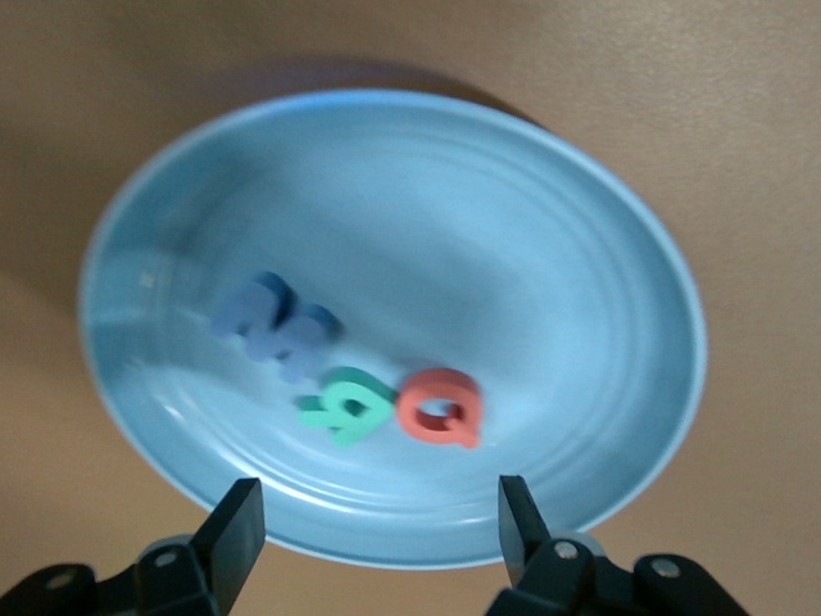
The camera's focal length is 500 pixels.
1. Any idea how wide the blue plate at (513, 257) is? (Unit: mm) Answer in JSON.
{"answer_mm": 183}
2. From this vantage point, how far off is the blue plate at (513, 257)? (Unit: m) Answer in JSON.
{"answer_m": 0.153}
